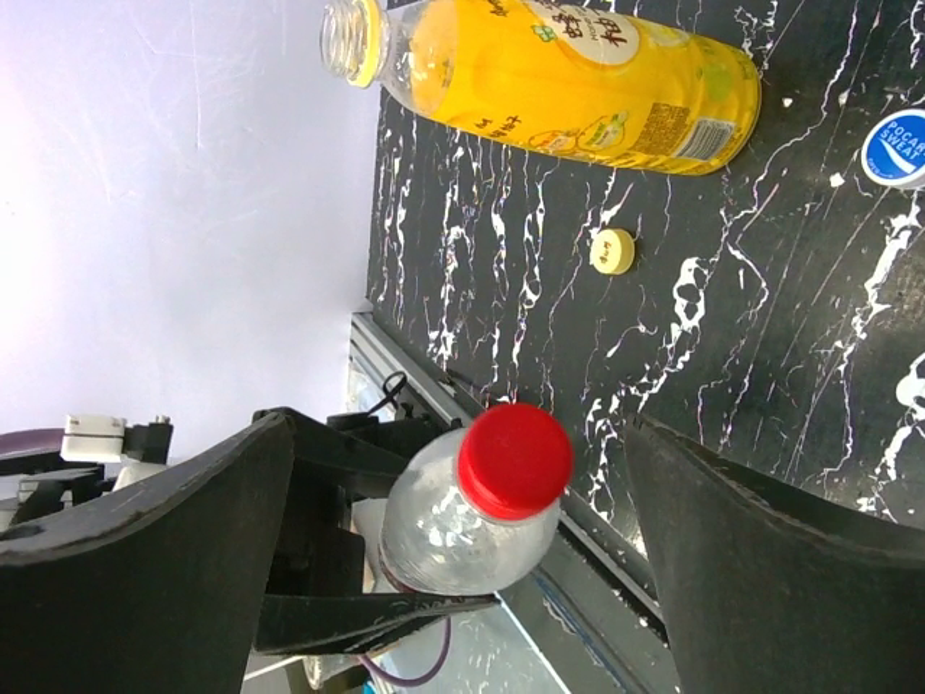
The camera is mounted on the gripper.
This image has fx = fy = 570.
[request] Putting the blue cap near (893, 145) into the spot the yellow cap near (612, 246) currently occupies means moving it which way in the image, left or right?
[reply] left
[request] One statement says the blue cap near (893, 145) is right of the image centre; another says it is left. Which should be rejected, the second or the first?
[reply] the second
[request] If the camera may only move in a straight line, which of the red cap near (515, 451) or the blue cap near (893, 145) is the shorter trip to bump?
[reply] the red cap
[request] If I rotate the picture 270 degrees clockwise, is the gripper above or below the yellow cap near (612, 246)?
[reply] below
